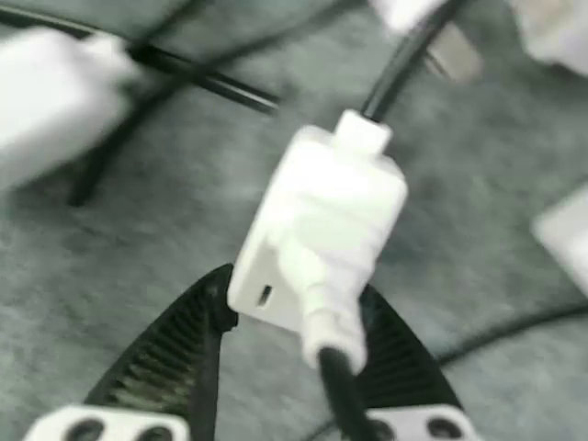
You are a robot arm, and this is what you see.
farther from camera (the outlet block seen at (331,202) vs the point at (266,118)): The point at (266,118)
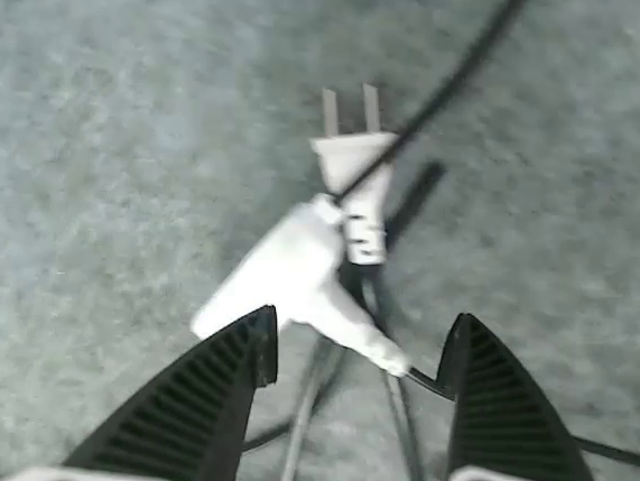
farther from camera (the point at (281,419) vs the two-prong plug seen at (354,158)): The point at (281,419)
